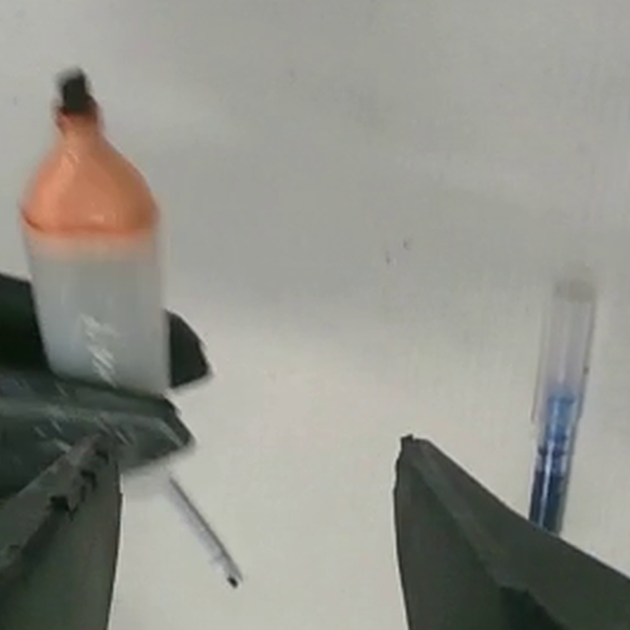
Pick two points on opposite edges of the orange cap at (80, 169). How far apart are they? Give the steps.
True size ~ 1.8 cm
Endpoints: (22, 204), (114, 150)
Apparent size = sqrt((114 - 22)**2 + (204 - 150)**2) = 107 px
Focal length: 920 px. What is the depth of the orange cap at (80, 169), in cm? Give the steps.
Depth = focal length * true size / apparent size = 920 * 1.8 / 107 = 15.5 cm
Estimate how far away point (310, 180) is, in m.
0.350
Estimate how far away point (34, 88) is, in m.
0.470
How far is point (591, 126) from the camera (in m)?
0.271
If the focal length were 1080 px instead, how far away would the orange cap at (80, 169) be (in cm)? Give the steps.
Depth = focal length * true size / apparent size = 1080 * 1.8 / 107 = 18.2 cm
